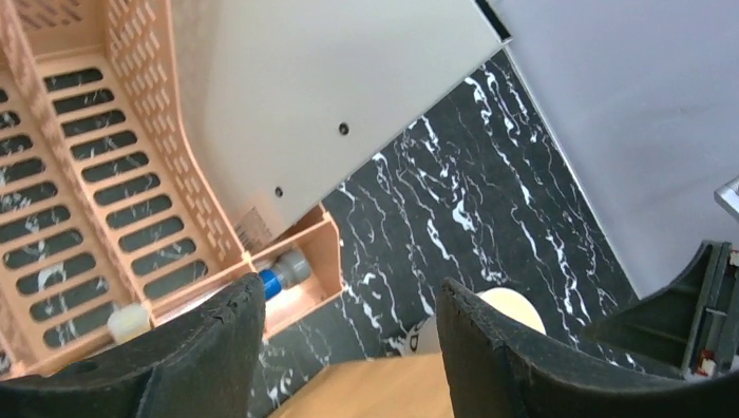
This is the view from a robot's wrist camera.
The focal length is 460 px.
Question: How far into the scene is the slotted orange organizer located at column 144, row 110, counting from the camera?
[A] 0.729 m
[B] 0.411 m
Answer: B

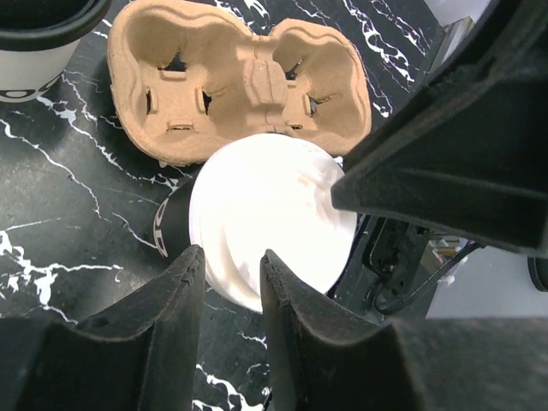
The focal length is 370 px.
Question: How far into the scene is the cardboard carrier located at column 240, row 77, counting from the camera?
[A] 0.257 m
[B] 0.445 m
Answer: A

